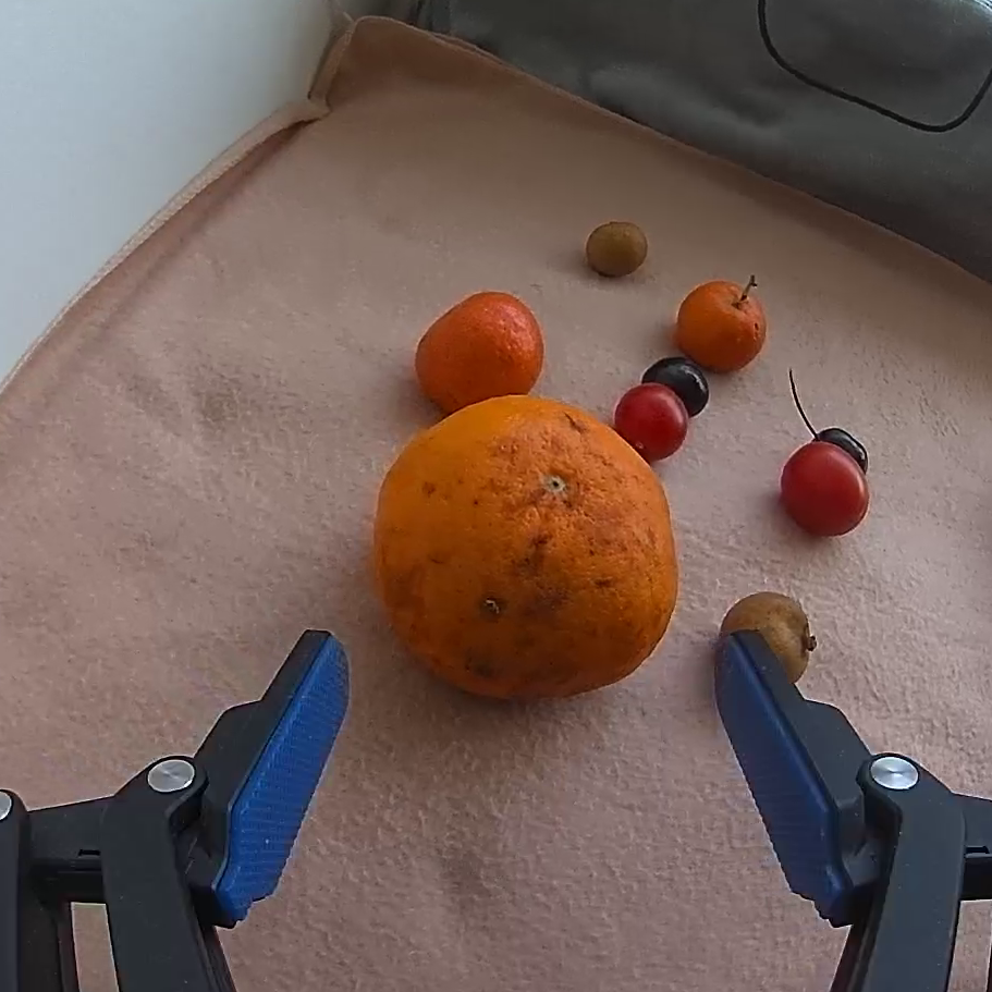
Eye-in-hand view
In a y-up frame laid over the photo, is the y component of the offset vector from the stemmed mandarin seen at [721, 327] toward the larger red tomato seen at [824, 487] negative or positive?
=> negative
To pan the camera from the big speckled orange seen at [525, 545] toward the larger red tomato seen at [824, 487], which way should it not turn, right or left?
=> left
If the arm must approach the larger red tomato seen at [824, 487] from the side without crossing over the big speckled orange seen at [525, 545] in the image, should it come from the left or right?
=> right
